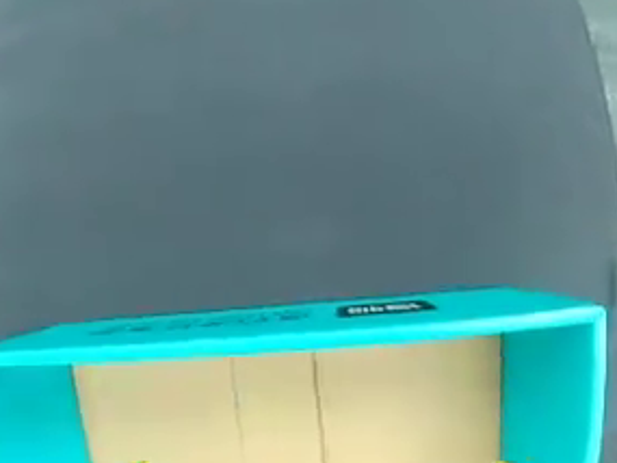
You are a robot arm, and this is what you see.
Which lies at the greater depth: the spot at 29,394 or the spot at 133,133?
the spot at 133,133

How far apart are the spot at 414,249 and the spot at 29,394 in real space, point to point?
307 mm

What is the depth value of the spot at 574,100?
336 mm

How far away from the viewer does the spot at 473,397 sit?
318 mm

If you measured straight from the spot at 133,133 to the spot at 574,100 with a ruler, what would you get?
371 mm

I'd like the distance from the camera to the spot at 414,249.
335 mm

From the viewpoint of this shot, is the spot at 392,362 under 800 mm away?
yes

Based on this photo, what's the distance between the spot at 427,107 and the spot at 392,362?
198 mm

